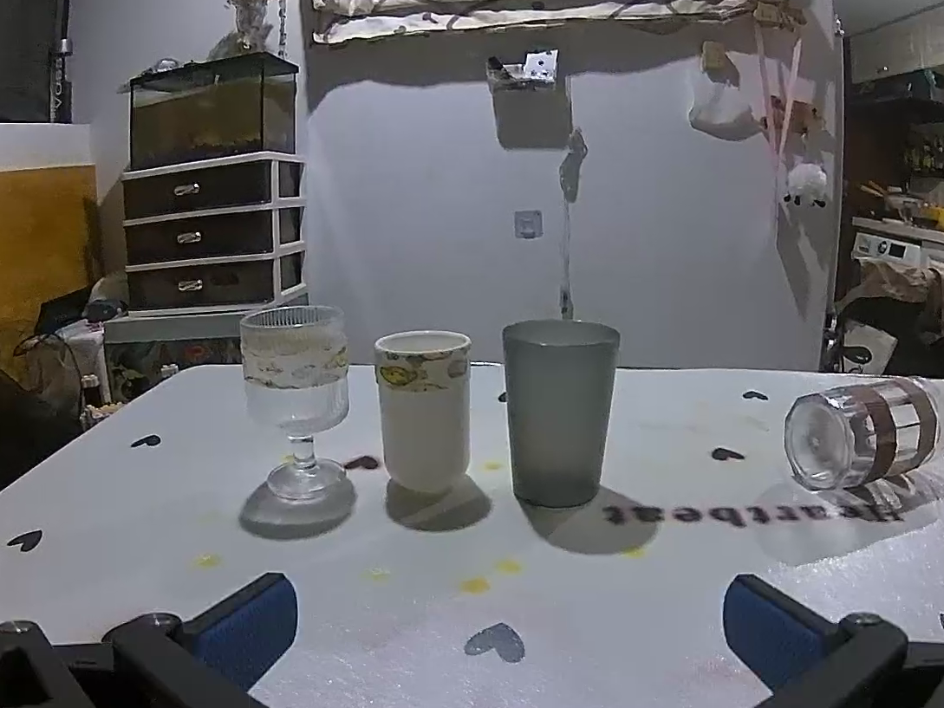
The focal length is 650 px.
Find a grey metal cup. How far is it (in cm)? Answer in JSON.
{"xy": [562, 365], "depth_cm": 38.4}
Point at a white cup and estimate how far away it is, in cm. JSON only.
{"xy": [422, 369], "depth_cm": 39.4}
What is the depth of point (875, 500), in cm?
41.6
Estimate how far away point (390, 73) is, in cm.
112.7
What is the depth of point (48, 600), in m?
0.292
